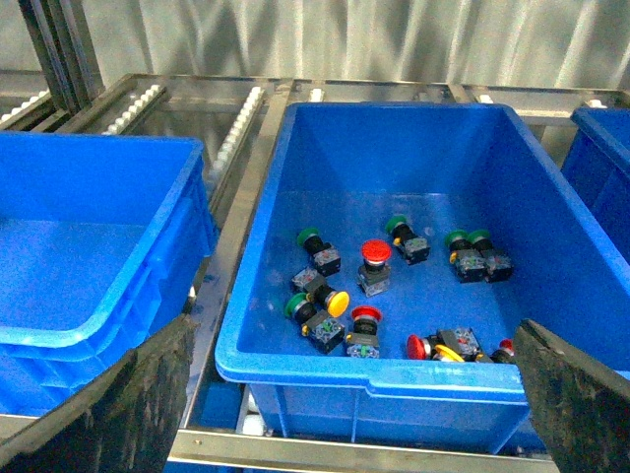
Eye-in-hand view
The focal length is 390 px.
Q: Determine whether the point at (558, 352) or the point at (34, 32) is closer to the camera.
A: the point at (558, 352)
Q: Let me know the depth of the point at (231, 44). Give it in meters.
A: approximately 1.04 m
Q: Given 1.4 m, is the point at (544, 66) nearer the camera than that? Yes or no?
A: yes
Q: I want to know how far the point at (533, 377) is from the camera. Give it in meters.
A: approximately 0.09 m
